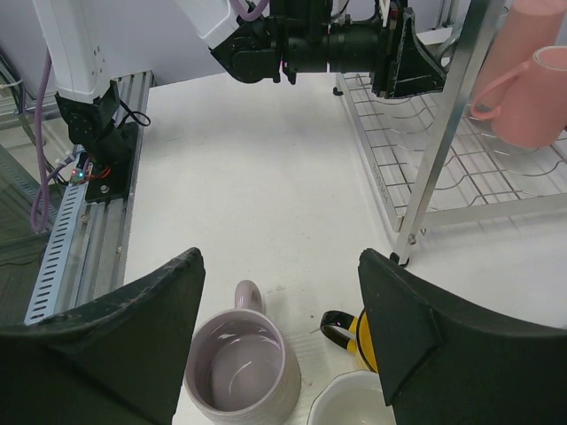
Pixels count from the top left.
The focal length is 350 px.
If the camera were focused on the salmon pink mug seen at (528,119), would switching to the yellow mug seen at (359,344) mean focusing nearer?

yes

Cutting a taut straight cable from the camera to each object, which object, the salmon pink mug seen at (528,119) or the yellow mug seen at (359,344), gets the longer cable?

the salmon pink mug

If the lilac ceramic mug seen at (243,375) and the salmon pink mug seen at (528,119) were packed into a tray keeping their left-to-right order from the photo, which end would the salmon pink mug seen at (528,119) go in, left or right?

right

Turn this picture upside down. Is the salmon pink mug seen at (528,119) then on the right or left of the lilac ceramic mug seen at (243,375)?

left

If the gripper swept sideways toward the yellow mug seen at (359,344), which of its sides, right or left, would the gripper reach first, as seen from the camera?

left

